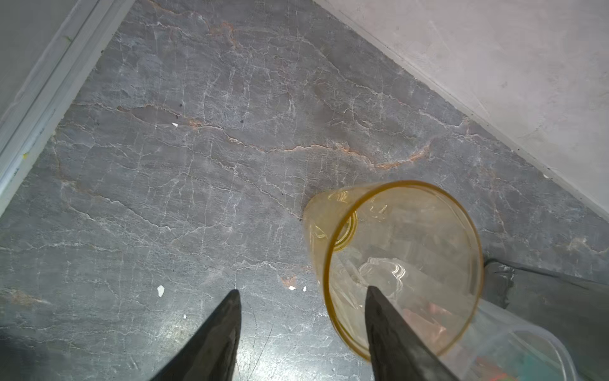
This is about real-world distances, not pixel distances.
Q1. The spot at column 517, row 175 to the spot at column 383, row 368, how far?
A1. 33.7 centimeters.

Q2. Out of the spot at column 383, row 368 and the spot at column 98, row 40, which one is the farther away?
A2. The spot at column 98, row 40.

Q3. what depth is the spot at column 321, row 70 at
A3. 23.3 centimeters.

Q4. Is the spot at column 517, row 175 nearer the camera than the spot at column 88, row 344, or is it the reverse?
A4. The spot at column 88, row 344.

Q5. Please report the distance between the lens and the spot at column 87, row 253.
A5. 19.8 centimeters.

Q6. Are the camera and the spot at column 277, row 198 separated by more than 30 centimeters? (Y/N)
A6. N.

